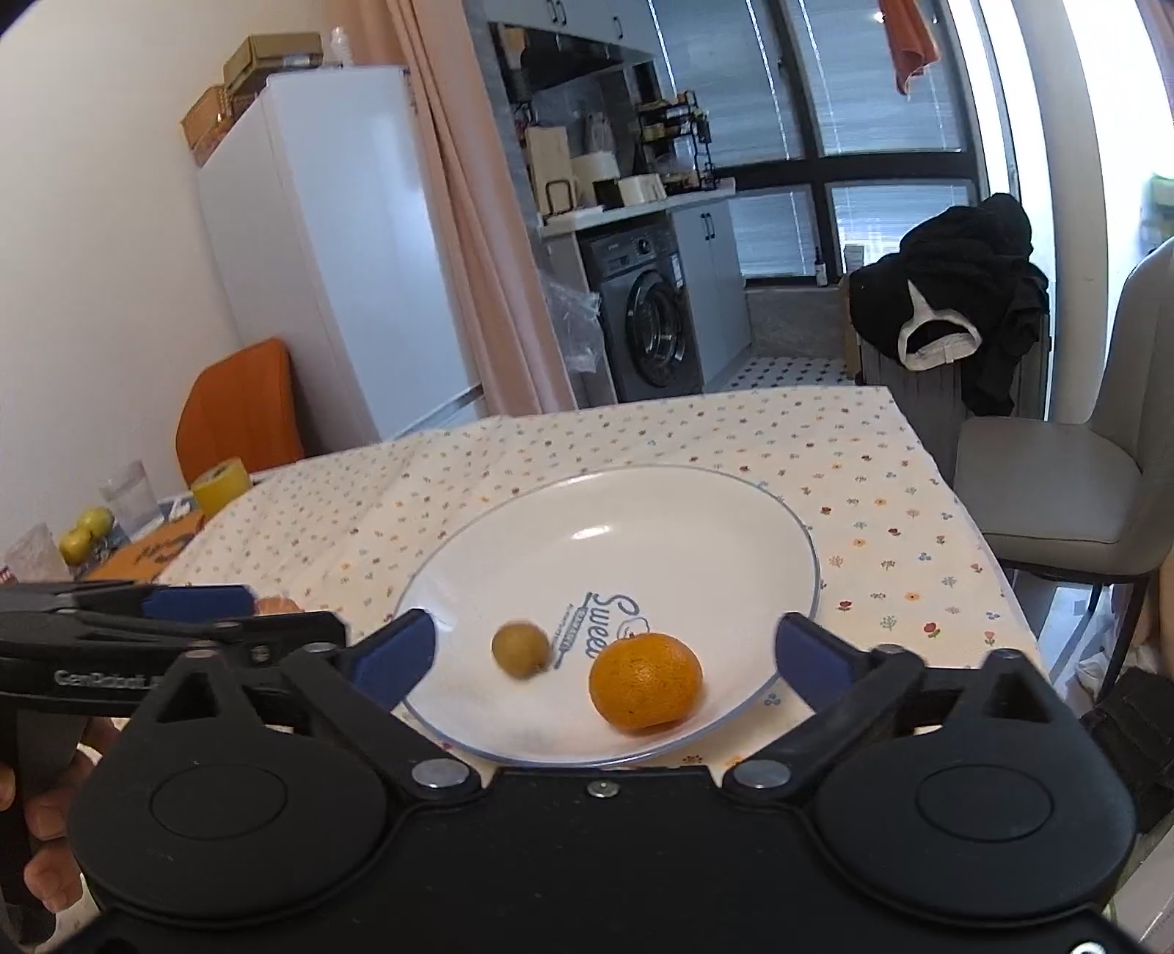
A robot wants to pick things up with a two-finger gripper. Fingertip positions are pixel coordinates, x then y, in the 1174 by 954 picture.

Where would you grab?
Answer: [[467, 672], [590, 652]]

